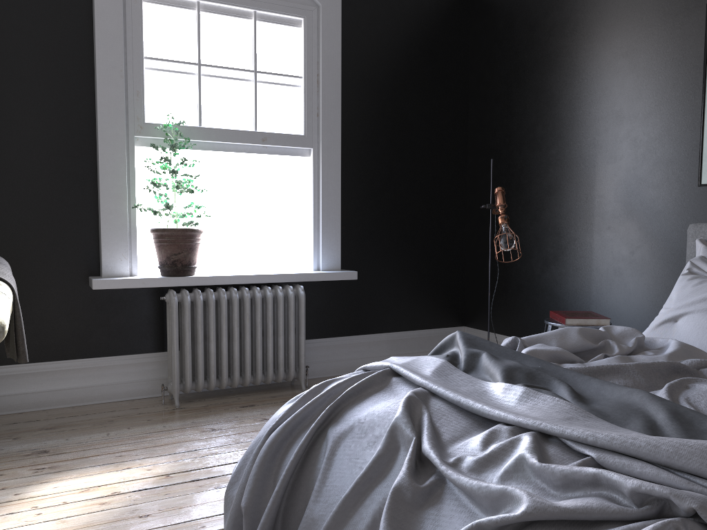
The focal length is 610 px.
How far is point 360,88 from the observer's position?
520 centimetres

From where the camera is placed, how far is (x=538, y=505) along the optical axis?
1329mm

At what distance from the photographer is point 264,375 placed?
468 cm

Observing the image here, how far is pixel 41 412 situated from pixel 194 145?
2.15m

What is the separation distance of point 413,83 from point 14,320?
12.5 feet

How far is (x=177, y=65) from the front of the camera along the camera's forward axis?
174 inches

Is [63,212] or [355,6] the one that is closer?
[63,212]

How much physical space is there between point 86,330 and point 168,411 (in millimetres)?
838

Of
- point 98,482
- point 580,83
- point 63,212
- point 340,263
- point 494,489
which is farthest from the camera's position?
point 340,263

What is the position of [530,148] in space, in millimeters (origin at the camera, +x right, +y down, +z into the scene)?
(1455, -1056, 5028)

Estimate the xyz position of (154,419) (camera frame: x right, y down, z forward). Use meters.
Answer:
(-1.31, 0.94, 4.01)

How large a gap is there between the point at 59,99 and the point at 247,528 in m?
3.35

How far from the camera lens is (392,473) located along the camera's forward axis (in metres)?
1.81

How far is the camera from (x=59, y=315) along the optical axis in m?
4.26

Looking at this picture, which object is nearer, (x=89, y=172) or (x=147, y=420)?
(x=147, y=420)

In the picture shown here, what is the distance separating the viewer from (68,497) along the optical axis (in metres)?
2.85

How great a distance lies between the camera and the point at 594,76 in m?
4.43

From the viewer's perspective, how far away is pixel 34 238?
416 cm

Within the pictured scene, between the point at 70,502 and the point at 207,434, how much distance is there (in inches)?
40.0

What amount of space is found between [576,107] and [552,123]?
0.25 m

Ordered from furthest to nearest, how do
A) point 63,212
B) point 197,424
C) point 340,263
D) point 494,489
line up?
point 340,263 > point 63,212 > point 197,424 > point 494,489

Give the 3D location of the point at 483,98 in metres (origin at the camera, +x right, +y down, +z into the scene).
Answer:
(1.18, -1.62, 5.53)
